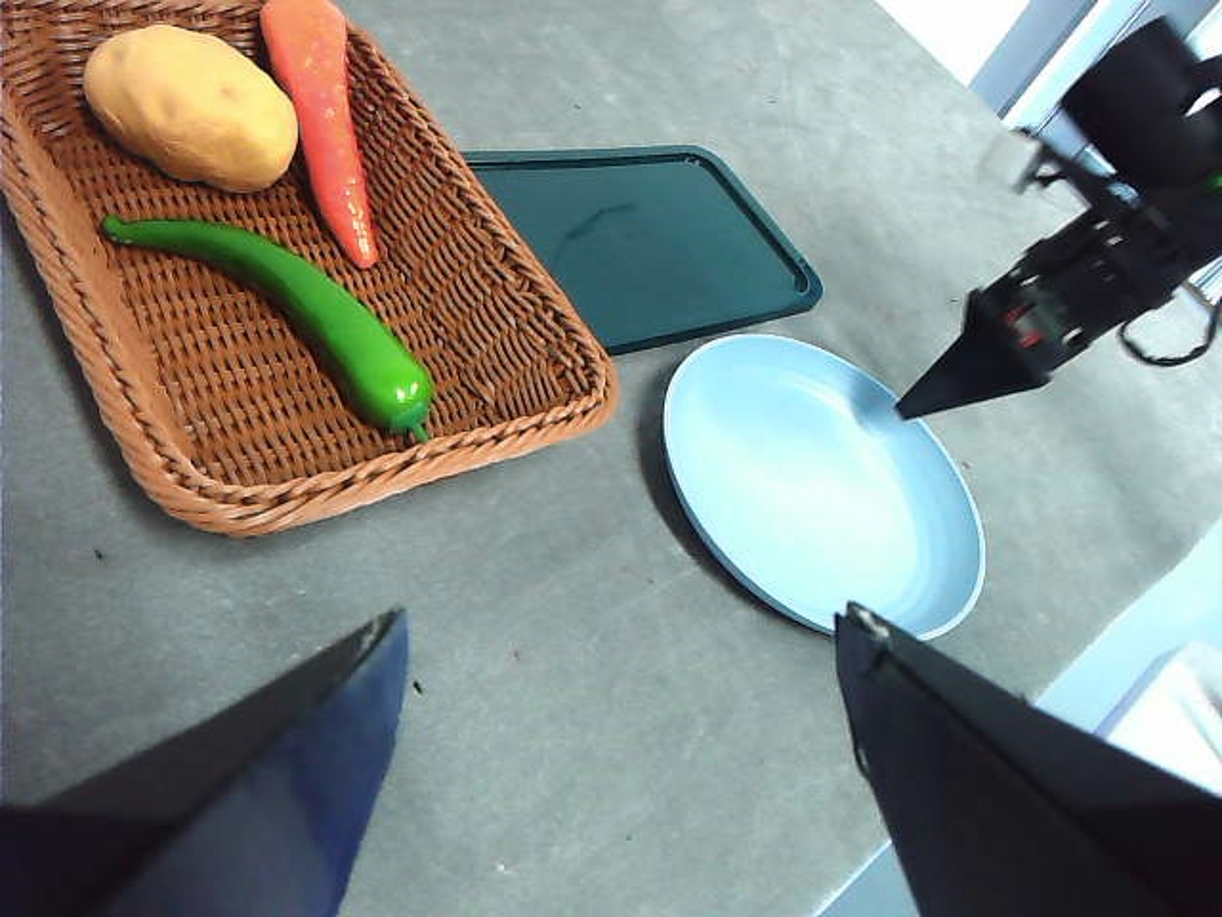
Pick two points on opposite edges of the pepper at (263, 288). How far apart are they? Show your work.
Actual span ~ 14.9 cm
Edge pixels: (168, 220), (430, 408)
Span in pixels = sqrt((430 - 168)**2 + (408 - 220)**2) = 322 px
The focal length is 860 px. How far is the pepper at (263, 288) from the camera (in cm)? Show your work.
Distance = focal length * actual span / span in pixels = 860 * 14.9 / 322 = 39.8 cm
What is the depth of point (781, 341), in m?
0.525
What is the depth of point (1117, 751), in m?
0.087
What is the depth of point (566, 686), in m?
0.358
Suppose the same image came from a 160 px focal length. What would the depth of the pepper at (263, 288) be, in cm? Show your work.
Distance = focal length * actual span / span in pixels = 160 * 14.9 / 322 = 7.4 cm
